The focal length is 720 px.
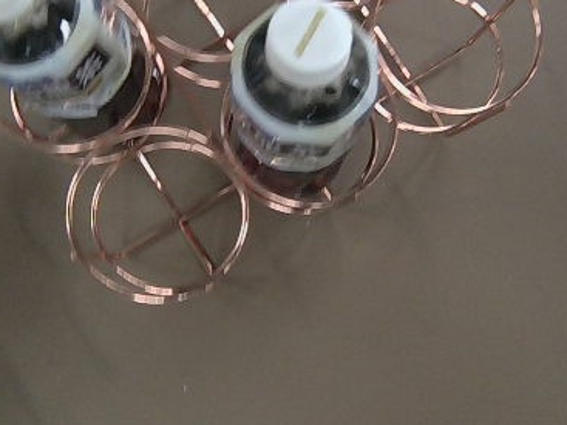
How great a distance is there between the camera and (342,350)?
47.4 cm

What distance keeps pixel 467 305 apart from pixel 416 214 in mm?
68

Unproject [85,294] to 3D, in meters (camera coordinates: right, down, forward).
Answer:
(-0.129, 0.053, 0.473)

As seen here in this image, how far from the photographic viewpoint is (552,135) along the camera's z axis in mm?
487

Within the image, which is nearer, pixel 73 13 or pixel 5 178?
pixel 73 13

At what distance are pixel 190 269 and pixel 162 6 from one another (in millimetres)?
181

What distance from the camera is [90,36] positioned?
32.5 centimetres

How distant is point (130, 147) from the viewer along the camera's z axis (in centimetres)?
47.7

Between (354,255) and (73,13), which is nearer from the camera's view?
(73,13)

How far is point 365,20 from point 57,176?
9.20 inches

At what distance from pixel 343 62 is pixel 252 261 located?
0.720 ft

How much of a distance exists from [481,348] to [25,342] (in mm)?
297

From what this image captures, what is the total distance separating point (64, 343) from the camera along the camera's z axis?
0.471 meters

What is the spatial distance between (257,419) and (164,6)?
0.928 feet

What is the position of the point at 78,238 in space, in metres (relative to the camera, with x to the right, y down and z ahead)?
(-0.136, 0.017, 0.476)

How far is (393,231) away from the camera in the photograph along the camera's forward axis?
1.576 ft

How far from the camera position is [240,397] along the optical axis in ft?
1.543

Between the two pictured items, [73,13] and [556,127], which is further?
[556,127]

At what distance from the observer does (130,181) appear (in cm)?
47.9

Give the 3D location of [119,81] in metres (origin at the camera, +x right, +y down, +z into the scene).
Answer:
(-0.087, -0.070, 0.380)

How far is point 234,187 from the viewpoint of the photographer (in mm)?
480
